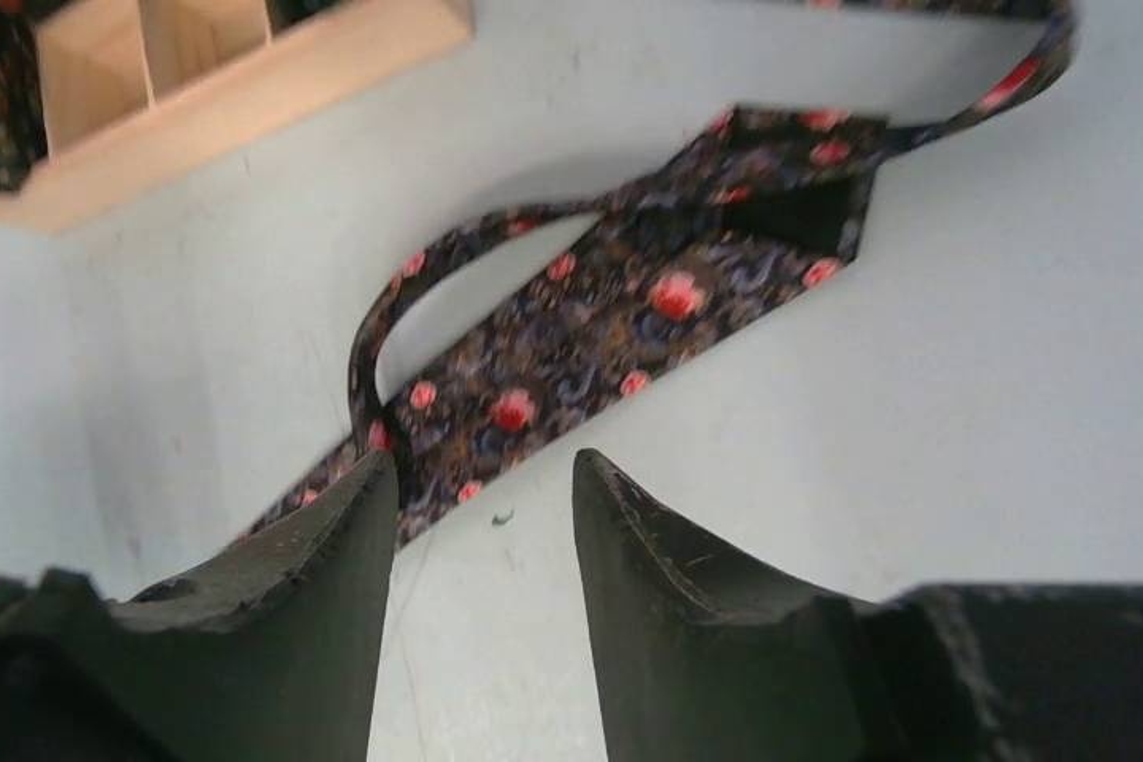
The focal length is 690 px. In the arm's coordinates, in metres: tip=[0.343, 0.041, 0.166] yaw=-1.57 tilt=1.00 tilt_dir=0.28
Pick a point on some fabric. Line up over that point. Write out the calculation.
Fabric: at (724, 230)
Spot straight below the gripper: (634, 440)
Offset right in the picture ≈ 0.041 m
Offset up in the picture ≈ 0.084 m
Picture right, in the arm's axes = (cos(yaw), sin(yaw)) = (cos(-1.57), sin(-1.57)) = (0.001, -1.000)
Picture up, in the arm's axes = (-sin(yaw), cos(yaw)) = (1.000, 0.001)
Move = offset right × picture right + offset up × picture up = 0.041 × (0.001, -1.000) + 0.084 × (1.000, 0.001) = (0.084, -0.041) m
Goal = tip + move = (0.343, 0.041) + (0.084, -0.041) = (0.427, 0.000) m
Length of the move = √(0.084² + (-0.041)²) = 0.093 m
Lined up before the move (within 0.02 m)? 0.093 ≥ 0.02, so no
